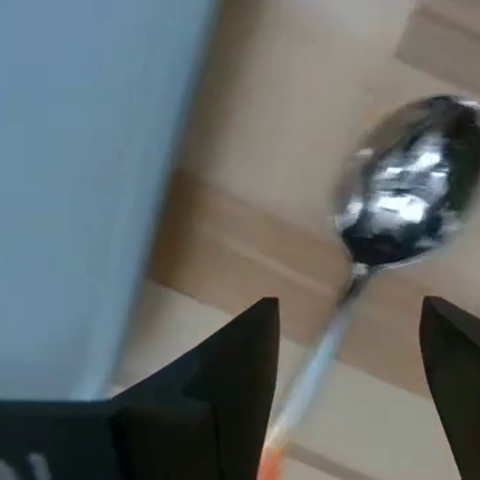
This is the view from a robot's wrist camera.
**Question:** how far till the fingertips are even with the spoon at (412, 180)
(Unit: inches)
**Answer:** 1 in

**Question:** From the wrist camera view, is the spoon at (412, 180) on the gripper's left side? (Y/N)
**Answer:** N

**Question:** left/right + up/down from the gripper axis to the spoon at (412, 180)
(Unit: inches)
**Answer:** right: 1 in / up: 1 in

